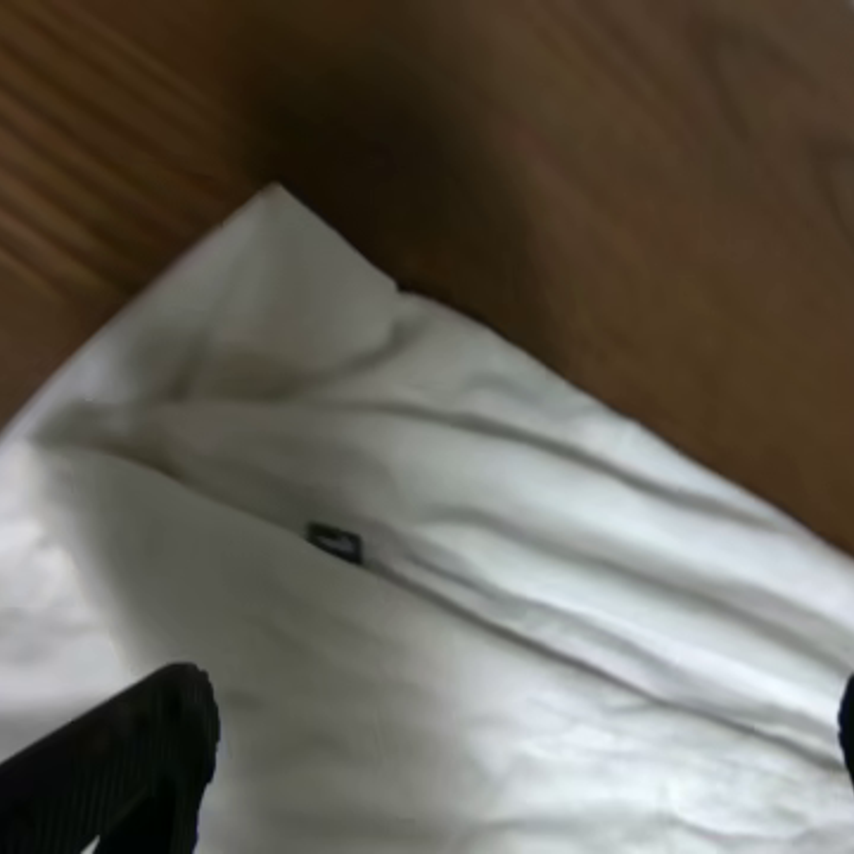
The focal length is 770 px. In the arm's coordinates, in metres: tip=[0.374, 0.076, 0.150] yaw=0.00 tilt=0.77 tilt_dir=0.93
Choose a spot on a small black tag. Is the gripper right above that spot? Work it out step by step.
Small black tag: at (328, 537)
Going straight down, the gripper lands at: (259, 601)
Offset right in the picture ≈ 0.017 m
Offset up in the picture ≈ 0.020 m
Picture right, in the arm's axes = (cos(yaw), sin(yaw)) = (cos(0.00), sin(0.00)) = (1.000, 0.000)
Picture up, in the arm's axes = (-sin(yaw), cos(yaw)) = (0.000, 1.000)
Move = offset right × picture right + offset up × picture up = 0.017 × (1.000, 0.000) + 0.020 × (0.000, 1.000) = (0.017, 0.020) m
Target = tip + move = (0.374, 0.076) + (0.017, 0.020) = (0.391, 0.096) m
Distance to move = √(0.017² + 0.020²) = 0.026 m
Lined up (within 0.02 m)? 0.026 ≥ 0.02, so no
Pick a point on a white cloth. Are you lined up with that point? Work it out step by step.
White cloth: at (544, 686)
Going straight down, the gripper lands at: (259, 601)
Offset right in the picture ≈ 0.097 m
Offset up in the picture ≈ -0.032 m
Picture right, in the arm's axes = (cos(yaw), sin(yaw)) = (cos(0.00), sin(0.00)) = (1.000, 0.000)
Picture up, in the arm's axes = (-sin(yaw), cos(yaw)) = (0.000, 1.000)
Move = offset right × picture right + offset up × picture up = 0.097 × (1.000, 0.000) + (-0.032) × (0.000, 1.000) = (0.097, -0.032) m
Target = tip + move = (0.374, 0.076) + (0.097, -0.032) = (0.471, 0.044) m
Distance to move = √(0.097² + (-0.032)²) = 0.102 m
Lined up (within 0.02 m)? 0.102 ≥ 0.02, so no
